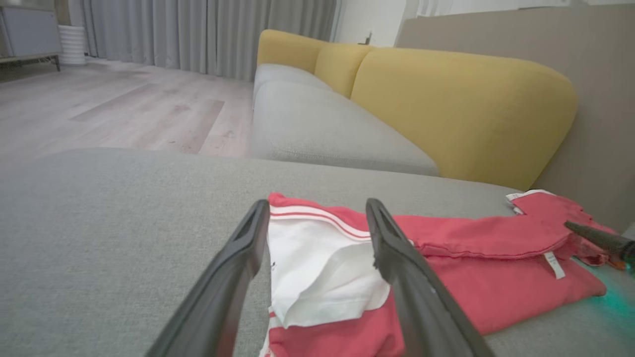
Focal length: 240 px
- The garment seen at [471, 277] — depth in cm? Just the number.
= 25.0
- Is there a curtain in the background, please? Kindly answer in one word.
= Yes
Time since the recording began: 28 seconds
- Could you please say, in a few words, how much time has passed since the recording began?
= 28 seconds
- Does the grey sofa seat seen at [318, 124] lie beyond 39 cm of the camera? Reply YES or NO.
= YES
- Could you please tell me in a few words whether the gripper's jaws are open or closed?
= They are open
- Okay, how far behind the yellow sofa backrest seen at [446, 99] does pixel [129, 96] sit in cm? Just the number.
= 98.9
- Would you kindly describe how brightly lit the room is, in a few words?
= Bright, even indoor light
